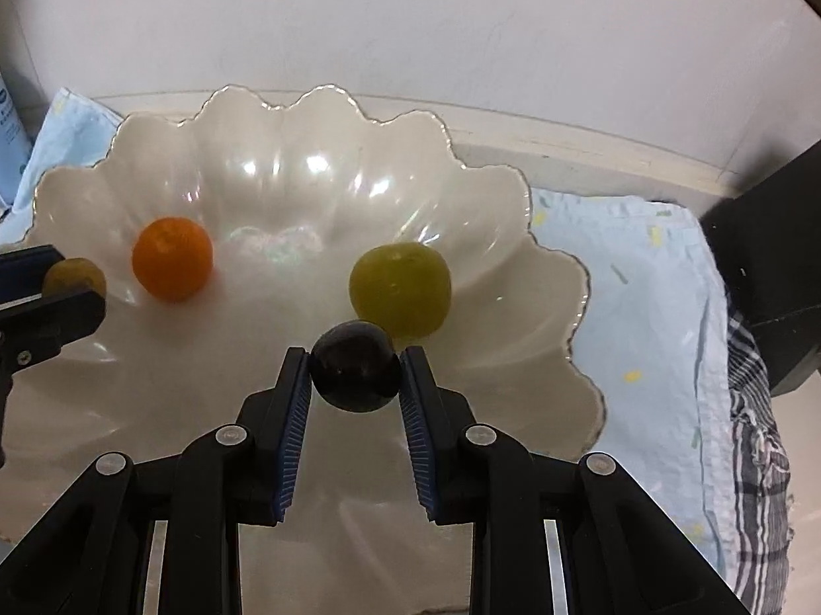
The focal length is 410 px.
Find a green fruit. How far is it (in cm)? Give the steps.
Location: (398, 284)
Endpoints: (349, 291), (451, 291)
Size in pixels = 451 - 349 = 102 px
True size ≈ 4.6 cm
Distance = focal length * true size / size in pixels = 410 * 4.6 / 102 = 18.5 cm
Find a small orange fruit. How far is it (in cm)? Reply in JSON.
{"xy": [174, 248], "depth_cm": 19.1}
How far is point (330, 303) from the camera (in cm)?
21.2
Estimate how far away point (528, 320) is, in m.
0.17
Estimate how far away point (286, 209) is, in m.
0.24
